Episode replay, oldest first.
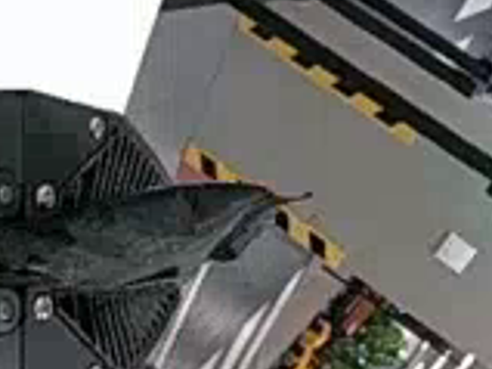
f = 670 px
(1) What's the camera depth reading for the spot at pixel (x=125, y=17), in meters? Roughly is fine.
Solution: 0.6
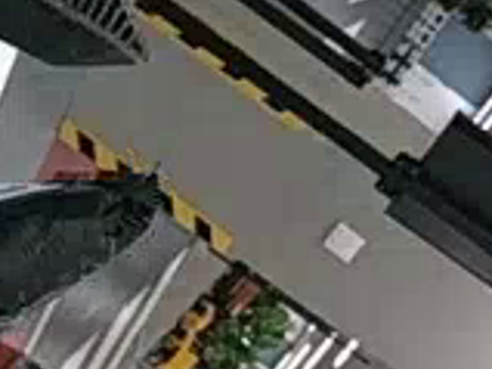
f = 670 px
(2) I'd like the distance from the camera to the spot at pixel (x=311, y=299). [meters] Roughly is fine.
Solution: 2.6
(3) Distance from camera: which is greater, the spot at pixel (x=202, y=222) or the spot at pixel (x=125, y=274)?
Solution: spot at pixel (x=125, y=274)
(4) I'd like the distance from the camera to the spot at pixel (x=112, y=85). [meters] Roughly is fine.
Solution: 2.6
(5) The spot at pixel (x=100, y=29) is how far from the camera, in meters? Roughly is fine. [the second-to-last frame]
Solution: 0.6
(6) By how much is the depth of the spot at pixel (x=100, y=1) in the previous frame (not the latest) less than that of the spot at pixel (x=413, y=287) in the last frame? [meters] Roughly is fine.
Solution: 1.9
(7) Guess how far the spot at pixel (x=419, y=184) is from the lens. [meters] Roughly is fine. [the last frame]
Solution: 1.6
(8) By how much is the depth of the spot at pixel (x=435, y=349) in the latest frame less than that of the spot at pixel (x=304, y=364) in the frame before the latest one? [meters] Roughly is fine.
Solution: 7.6
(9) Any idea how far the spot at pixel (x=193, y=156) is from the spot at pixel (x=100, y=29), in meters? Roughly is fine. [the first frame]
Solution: 2.2
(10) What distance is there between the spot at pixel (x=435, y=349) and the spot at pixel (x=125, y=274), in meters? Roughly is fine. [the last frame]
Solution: 3.7
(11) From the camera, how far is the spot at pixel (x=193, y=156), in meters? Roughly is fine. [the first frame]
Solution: 2.8
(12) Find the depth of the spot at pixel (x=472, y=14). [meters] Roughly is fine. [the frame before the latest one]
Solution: 6.4
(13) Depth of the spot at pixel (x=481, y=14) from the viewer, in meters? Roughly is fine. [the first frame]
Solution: 7.0
